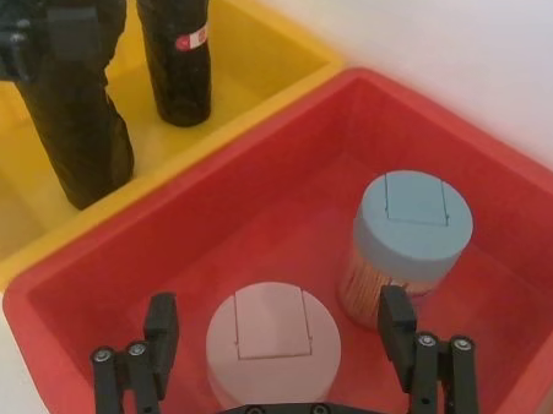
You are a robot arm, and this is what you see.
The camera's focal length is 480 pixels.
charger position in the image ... No charger in view.
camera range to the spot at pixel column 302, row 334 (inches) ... 6.9
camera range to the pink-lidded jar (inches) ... 6.7
